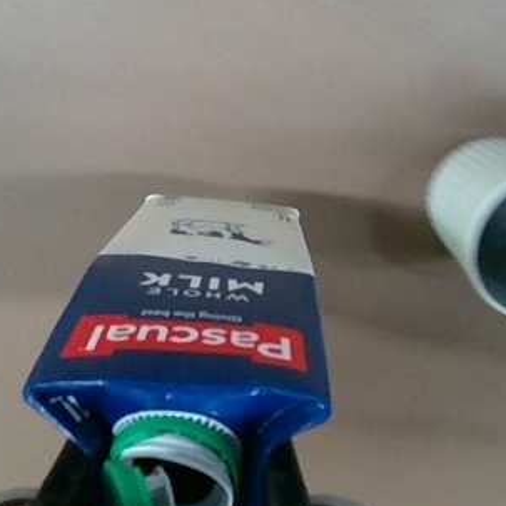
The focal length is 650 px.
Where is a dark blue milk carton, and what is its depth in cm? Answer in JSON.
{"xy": [181, 368], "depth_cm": 14.5}
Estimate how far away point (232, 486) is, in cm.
13.7
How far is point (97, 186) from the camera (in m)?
0.417
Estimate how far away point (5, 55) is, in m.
0.394
